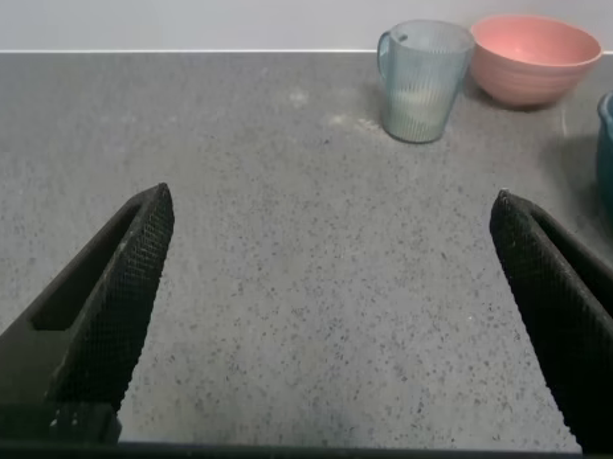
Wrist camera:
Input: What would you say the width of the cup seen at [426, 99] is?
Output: Around 3.3 in
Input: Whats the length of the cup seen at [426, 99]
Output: Around 5.2 in
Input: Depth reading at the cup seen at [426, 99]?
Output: Around 17.1 in
